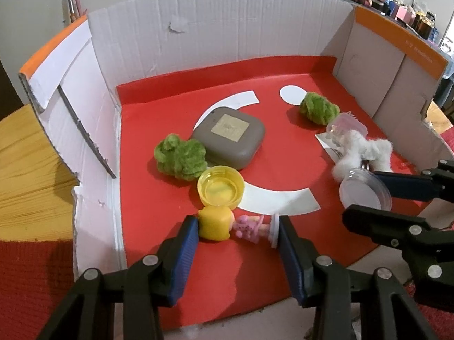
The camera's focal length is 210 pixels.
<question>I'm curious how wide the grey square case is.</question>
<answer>1.9 inches</answer>
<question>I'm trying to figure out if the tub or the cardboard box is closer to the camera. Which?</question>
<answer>the tub</answer>
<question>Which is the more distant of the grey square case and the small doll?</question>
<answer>the grey square case</answer>
